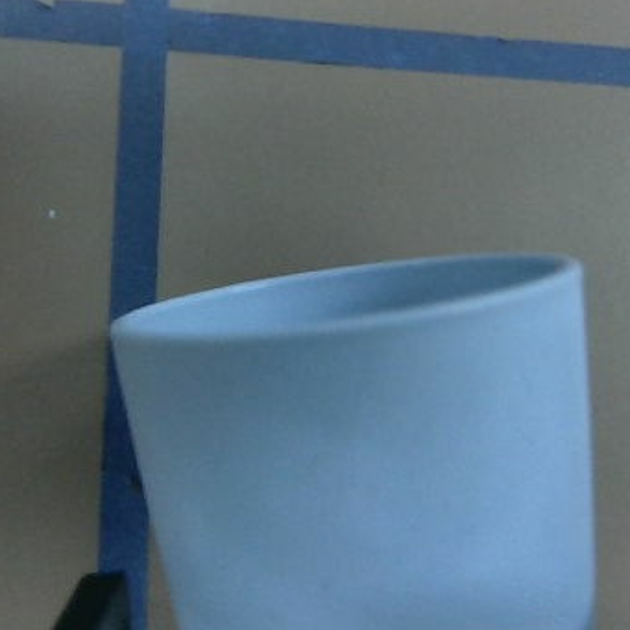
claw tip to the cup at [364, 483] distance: 2.2 centimeters.
